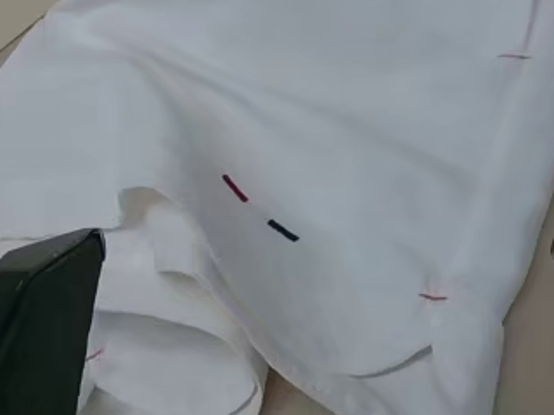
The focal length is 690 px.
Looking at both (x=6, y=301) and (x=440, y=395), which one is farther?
(x=440, y=395)

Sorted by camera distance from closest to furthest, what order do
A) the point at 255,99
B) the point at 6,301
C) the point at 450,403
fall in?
the point at 6,301 < the point at 450,403 < the point at 255,99

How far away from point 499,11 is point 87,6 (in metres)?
0.195

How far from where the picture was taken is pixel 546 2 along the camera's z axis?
11.04 inches

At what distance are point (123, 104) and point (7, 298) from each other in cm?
23.5

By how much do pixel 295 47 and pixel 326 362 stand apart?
14.7 cm

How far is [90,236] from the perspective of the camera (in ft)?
0.323

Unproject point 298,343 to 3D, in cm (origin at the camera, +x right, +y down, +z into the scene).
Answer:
(0.7, 4.4, 22.4)

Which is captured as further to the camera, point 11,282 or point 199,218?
point 199,218

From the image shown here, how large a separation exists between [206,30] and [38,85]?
8.4 cm

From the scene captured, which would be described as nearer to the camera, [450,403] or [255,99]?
[450,403]

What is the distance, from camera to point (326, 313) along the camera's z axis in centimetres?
22.9

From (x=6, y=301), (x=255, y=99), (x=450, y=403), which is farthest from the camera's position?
(x=255, y=99)

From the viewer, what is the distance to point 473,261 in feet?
0.738

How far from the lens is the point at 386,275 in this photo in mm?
232

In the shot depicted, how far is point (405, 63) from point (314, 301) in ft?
0.371

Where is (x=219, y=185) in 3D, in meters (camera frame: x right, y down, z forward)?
(-0.022, -0.008, 0.262)

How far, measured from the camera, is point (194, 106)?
0.301 m

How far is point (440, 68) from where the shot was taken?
0.278 meters

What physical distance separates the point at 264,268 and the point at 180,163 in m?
0.052

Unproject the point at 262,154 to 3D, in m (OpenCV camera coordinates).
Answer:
(-0.006, -0.021, 0.276)

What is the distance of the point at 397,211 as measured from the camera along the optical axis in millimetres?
246

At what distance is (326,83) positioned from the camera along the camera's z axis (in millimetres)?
288
